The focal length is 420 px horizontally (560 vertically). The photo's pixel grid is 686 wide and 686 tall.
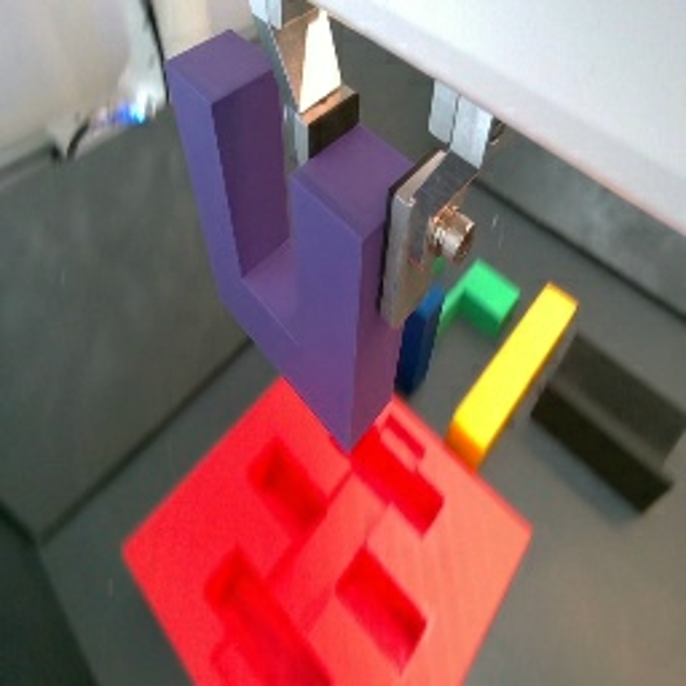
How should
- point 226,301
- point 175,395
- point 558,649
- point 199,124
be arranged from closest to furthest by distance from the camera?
point 199,124, point 226,301, point 558,649, point 175,395

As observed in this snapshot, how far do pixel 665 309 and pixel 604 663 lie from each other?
35.6 cm

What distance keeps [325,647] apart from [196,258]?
310 mm

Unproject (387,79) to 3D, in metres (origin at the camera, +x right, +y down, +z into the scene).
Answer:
(0.074, -0.284, 0.592)

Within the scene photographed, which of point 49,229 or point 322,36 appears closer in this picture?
point 322,36

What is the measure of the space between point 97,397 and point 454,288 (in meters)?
0.414

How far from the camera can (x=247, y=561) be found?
324mm

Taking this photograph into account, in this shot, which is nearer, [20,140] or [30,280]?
[30,280]

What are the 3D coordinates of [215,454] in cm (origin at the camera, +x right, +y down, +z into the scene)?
(-10.3, 7.0, 36.1)

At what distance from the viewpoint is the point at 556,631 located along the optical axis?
0.347 m

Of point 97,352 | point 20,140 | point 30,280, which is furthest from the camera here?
point 20,140

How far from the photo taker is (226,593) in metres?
0.346

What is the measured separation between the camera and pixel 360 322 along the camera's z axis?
14.1 centimetres

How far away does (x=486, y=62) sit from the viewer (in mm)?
71

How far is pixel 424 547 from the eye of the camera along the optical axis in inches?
12.84

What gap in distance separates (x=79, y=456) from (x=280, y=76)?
1.210 feet

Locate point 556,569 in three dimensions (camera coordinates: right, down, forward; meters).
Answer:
(0.197, 0.150, 0.371)

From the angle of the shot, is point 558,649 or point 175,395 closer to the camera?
point 558,649

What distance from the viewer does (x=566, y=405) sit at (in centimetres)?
40.4

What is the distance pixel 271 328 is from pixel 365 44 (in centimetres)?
48.0

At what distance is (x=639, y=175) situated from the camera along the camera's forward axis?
6.3cm

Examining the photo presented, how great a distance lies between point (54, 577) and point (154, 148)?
0.311m

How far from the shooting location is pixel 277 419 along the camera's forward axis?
14.91 inches
